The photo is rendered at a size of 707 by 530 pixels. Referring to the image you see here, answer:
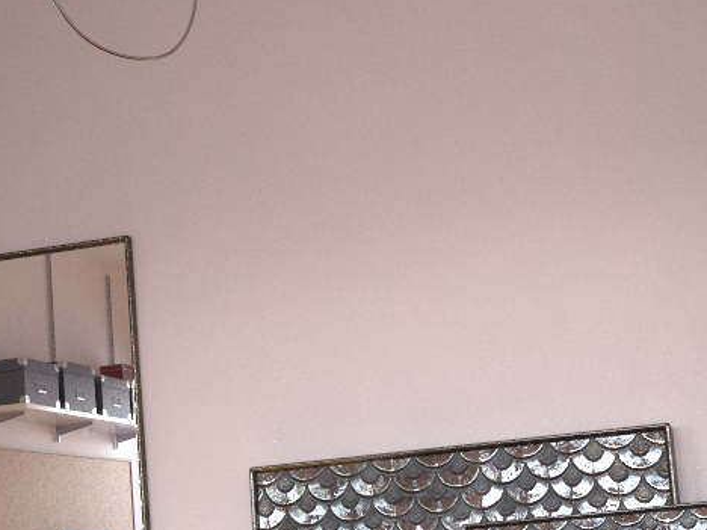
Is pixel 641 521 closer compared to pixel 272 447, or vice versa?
pixel 641 521

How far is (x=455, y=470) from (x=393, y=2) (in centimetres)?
145

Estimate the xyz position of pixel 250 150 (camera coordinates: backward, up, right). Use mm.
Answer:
(-4263, 351, -316)

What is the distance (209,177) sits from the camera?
14.1 feet

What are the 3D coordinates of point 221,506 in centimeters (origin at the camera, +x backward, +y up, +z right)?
(-409, -74, -40)

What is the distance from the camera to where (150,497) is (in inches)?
164

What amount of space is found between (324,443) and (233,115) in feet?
3.52

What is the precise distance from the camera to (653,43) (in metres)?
3.92

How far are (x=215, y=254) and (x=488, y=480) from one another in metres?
1.14

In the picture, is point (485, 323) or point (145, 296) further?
point (145, 296)

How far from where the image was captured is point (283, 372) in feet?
13.5

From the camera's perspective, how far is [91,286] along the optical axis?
14.2ft

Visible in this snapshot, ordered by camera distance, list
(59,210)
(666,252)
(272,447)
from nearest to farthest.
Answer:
(666,252) < (272,447) < (59,210)

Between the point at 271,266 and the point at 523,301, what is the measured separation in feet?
2.62

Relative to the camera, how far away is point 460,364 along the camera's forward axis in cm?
393

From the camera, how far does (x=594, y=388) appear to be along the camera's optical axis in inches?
150

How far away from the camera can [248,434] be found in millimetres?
4103

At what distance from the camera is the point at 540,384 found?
152 inches

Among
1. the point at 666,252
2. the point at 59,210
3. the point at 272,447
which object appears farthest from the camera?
the point at 59,210

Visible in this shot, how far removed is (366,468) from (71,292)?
1150 mm

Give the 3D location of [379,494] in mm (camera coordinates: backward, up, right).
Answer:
(-3850, -665, 75)

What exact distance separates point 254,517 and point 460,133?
4.25 ft

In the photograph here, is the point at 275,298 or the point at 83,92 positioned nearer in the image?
the point at 275,298
